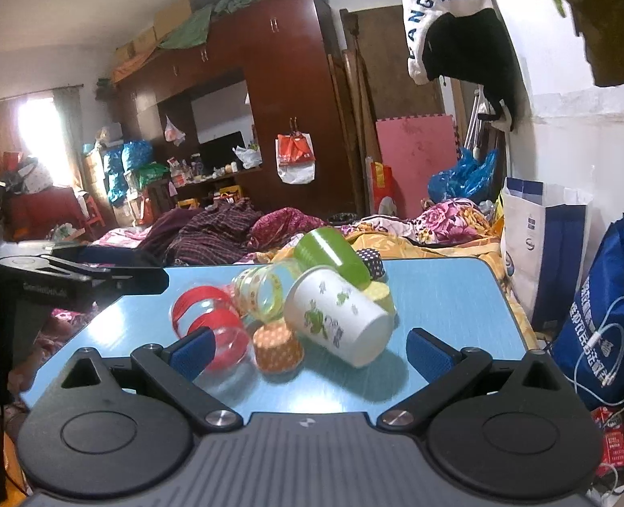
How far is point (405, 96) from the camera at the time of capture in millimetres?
2275

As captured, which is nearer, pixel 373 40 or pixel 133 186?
pixel 373 40

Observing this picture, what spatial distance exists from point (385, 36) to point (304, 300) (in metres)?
2.763

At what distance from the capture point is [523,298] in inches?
24.30

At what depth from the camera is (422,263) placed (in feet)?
1.277

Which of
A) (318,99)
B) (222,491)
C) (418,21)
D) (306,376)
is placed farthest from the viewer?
(318,99)

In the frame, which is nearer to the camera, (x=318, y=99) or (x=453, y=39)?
(x=453, y=39)

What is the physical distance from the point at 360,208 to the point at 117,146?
8.755 feet

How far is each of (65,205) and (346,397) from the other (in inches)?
127.32

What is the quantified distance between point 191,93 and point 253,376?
3168 mm

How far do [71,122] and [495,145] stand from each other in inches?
163.12

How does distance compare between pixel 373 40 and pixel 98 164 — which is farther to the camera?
pixel 98 164

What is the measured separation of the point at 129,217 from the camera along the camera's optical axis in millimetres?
2655

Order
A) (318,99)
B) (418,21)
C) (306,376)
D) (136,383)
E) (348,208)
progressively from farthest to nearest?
(348,208) > (318,99) > (418,21) > (306,376) > (136,383)

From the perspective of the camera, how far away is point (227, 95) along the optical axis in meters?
2.711

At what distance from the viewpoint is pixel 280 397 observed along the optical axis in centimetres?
22.4

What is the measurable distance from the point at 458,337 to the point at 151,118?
11.251ft

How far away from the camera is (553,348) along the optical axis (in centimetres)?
48.0

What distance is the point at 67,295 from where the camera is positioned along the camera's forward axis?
0.448 feet

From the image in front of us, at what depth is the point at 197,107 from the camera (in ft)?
9.465

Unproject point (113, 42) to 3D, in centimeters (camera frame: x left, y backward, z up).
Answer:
(259.1, -255.7, 279.2)

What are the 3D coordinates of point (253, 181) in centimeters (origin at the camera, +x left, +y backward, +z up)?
(51.1, -256.3, 63.0)

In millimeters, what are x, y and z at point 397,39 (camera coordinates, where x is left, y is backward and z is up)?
(-742, -2078, 1879)
